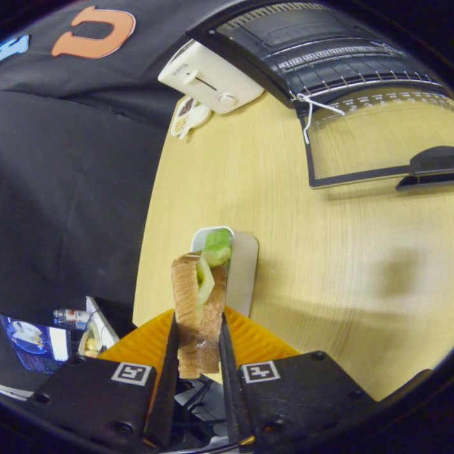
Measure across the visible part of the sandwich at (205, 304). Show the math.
Real span ≈ 3.0 cm
Edges: (174, 304), (224, 304)
Span in the image = 224 - 174 = 50 px
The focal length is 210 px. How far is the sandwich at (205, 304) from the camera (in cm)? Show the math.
Distance from the camera = focal length × real span / span in the image = 210 × 3.0 / 50 = 12.6 cm
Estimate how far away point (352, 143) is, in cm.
14.1
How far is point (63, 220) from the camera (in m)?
0.732
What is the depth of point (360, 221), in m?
0.138
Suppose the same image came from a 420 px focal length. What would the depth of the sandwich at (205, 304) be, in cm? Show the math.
Distance from the camera = focal length × real span / span in the image = 420 × 3.0 / 50 = 25.2 cm
